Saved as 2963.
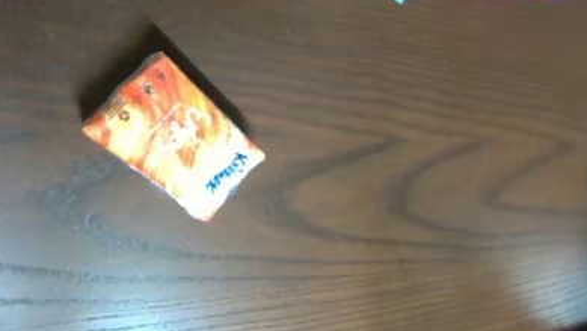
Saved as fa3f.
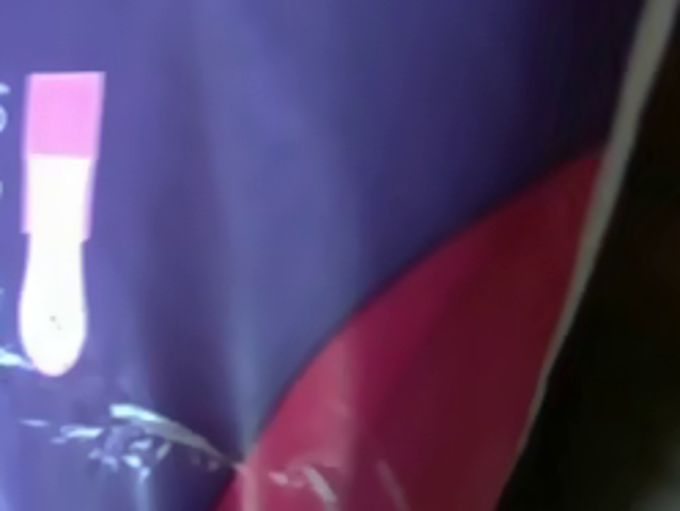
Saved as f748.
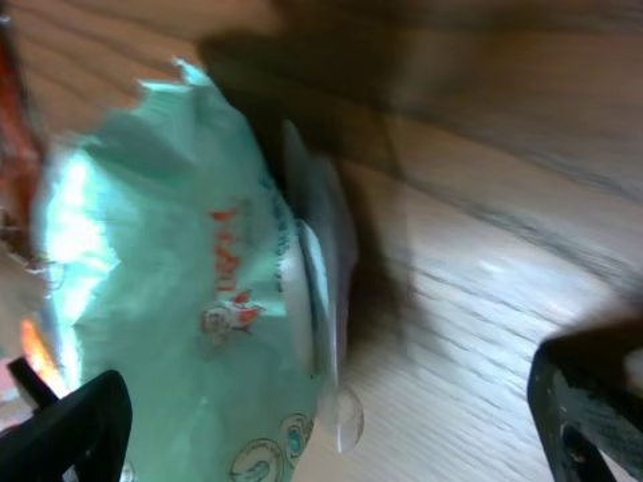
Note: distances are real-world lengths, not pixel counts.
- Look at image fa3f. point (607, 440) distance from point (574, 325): 1.4 cm
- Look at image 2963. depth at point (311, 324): 33.1 cm
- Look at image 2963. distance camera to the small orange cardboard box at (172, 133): 25.0 cm
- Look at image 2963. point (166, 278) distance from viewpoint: 28.8 cm
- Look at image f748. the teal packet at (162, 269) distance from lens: 9.7 cm
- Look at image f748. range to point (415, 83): 8.5 cm
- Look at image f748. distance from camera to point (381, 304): 11.6 cm
